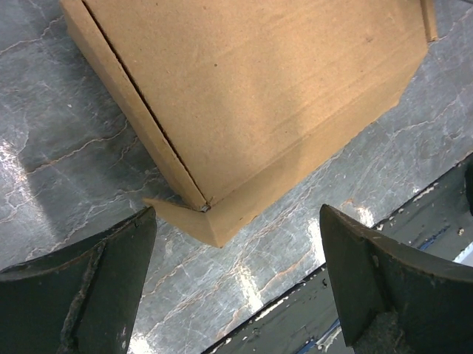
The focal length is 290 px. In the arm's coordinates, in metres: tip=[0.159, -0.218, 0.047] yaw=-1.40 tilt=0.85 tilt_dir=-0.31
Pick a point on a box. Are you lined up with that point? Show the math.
Box: pixel (240, 94)
Spot straight below the gripper: (236, 215)
Offset right in the picture ≈ -0.004 m
Offset up in the picture ≈ 0.059 m
Picture right, in the arm's axes = (cos(yaw), sin(yaw)) = (cos(-1.40), sin(-1.40)) = (0.170, -0.985)
Picture up, in the arm's axes = (-sin(yaw), cos(yaw)) = (0.985, 0.170)
Move = offset right × picture right + offset up × picture up = -0.004 × (0.170, -0.985) + 0.059 × (0.985, 0.170) = (0.057, 0.014) m
New position = tip + move = (0.159, -0.218) + (0.057, 0.014) = (0.216, -0.204) m
Distance to move = √(0.057² + 0.014²) = 0.059 m
Lined up (within 0.02 m)? 0.059 ≥ 0.02, so no
